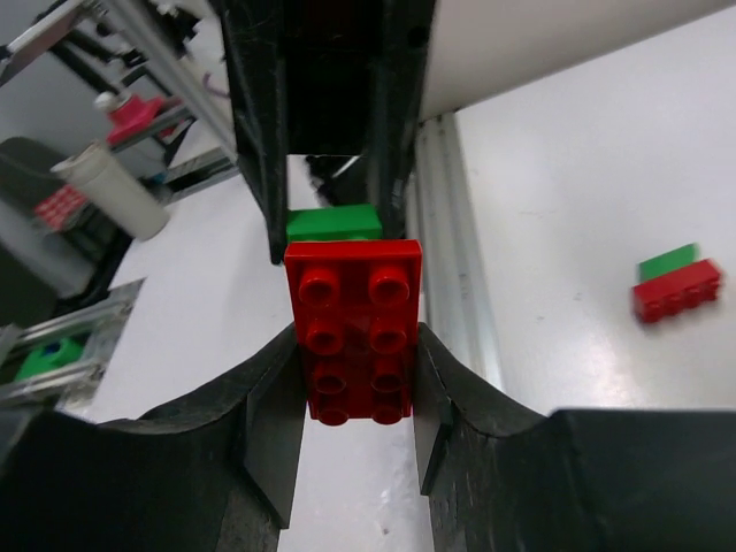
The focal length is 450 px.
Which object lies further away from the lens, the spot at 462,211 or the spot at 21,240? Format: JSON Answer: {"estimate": "spot at 21,240"}
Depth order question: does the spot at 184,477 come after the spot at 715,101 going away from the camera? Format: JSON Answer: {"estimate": false}
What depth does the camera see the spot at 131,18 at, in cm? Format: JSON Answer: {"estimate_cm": 63}
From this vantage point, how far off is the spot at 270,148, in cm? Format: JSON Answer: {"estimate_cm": 16}
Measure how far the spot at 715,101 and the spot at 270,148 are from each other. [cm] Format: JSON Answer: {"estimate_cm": 55}
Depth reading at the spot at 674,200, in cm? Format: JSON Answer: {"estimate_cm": 44}
